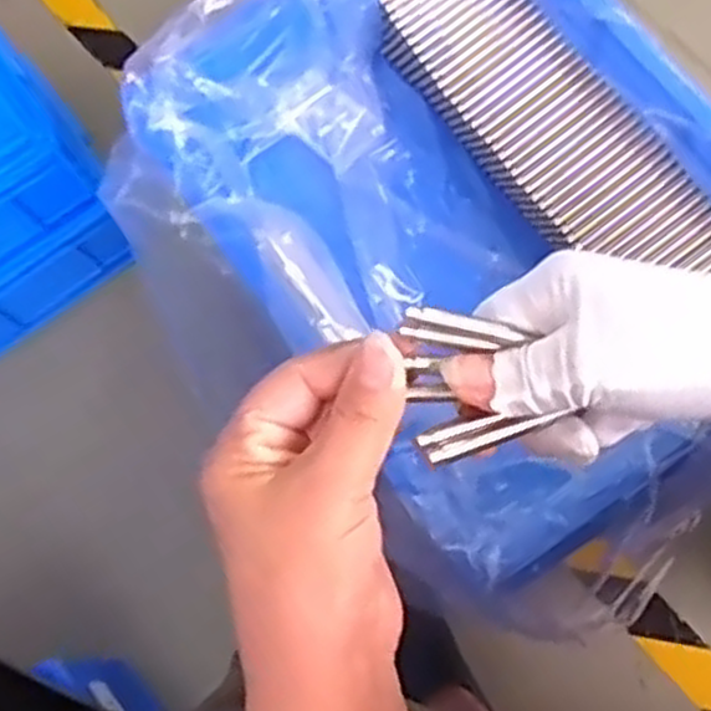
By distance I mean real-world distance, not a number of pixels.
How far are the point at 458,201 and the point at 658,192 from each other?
0.150 metres

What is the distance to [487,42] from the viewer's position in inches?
26.73

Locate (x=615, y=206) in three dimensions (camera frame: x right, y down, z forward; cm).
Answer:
(18.2, -10.4, 63.8)

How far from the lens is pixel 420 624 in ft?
2.558

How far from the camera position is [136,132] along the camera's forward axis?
0.630 m

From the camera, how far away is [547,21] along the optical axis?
26.33 inches

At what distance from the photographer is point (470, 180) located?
70.5 centimetres

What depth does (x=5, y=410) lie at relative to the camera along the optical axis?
98.8cm

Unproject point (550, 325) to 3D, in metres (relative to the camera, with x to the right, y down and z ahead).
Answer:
(0.070, -0.011, 0.330)

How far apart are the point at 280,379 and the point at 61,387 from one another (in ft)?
2.344

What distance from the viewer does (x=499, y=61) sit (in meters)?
0.676

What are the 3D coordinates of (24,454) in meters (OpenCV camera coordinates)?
(-0.322, 0.098, 0.993)

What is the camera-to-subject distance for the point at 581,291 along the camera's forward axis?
32.0 cm

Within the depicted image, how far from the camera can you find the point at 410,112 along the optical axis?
2.376ft
